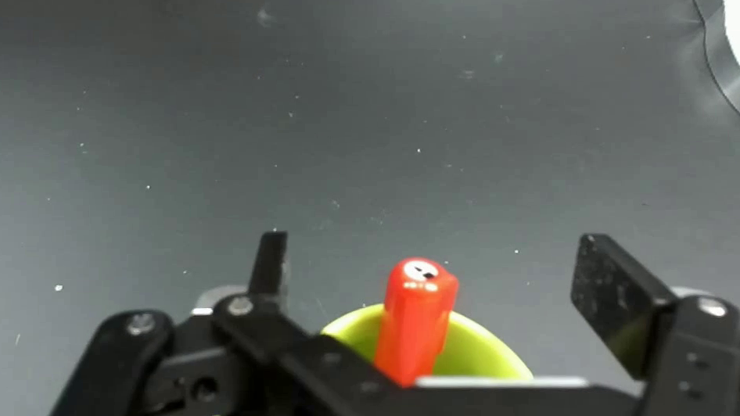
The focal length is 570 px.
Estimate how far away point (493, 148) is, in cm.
32.9
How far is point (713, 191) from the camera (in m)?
0.338
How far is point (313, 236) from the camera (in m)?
0.287
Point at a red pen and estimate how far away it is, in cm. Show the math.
Position in the image: (422, 286)
Opposite edges: (383, 315), (446, 330)
Apparent size = √((446 − 383)² + (330 − 315)²) = 65 px
Real size ≈ 1.9 cm
Distance from the camera = focal length × real size / apparent size = 570 × 1.9 / 65 = 16.7 cm
